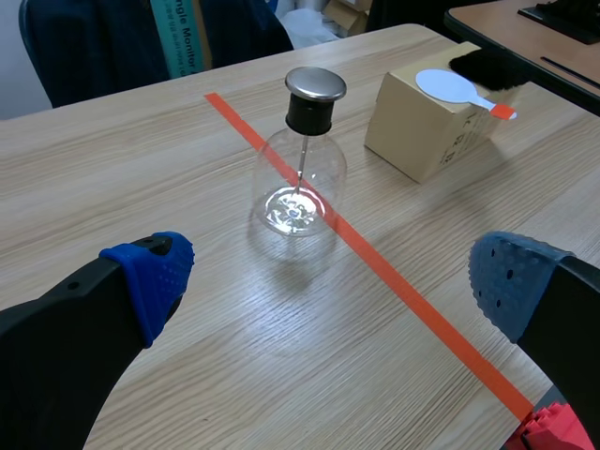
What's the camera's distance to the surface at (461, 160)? 49.7 centimetres.
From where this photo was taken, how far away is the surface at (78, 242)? Estimated at 35.7 centimetres.
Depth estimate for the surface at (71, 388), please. Its depth is about 7.1 centimetres.
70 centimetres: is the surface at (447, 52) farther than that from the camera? No.
